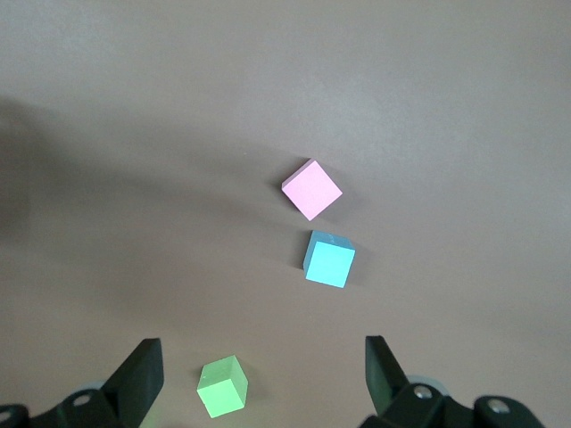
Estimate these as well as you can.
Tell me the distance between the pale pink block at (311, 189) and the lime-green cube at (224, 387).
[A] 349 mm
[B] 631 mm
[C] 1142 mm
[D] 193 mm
A
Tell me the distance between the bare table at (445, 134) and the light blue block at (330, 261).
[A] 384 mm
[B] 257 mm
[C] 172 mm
B
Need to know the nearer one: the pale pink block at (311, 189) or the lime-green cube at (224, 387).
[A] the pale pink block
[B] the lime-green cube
A
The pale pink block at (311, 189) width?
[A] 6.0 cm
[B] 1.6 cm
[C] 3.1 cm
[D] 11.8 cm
A
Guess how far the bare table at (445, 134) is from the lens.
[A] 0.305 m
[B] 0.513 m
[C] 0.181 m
B
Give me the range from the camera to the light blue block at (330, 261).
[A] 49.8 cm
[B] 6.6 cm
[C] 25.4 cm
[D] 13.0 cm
A
